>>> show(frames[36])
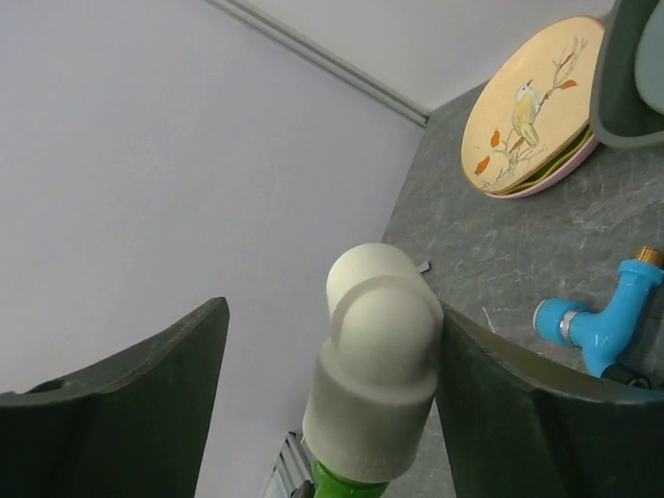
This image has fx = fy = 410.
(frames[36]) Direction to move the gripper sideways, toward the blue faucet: right.
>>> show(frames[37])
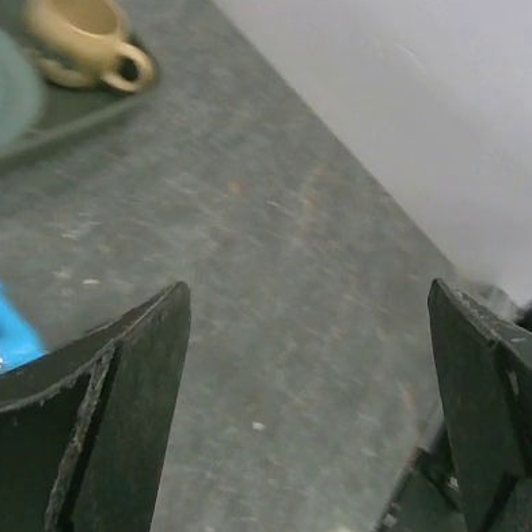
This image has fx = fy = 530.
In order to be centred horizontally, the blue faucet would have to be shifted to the right.
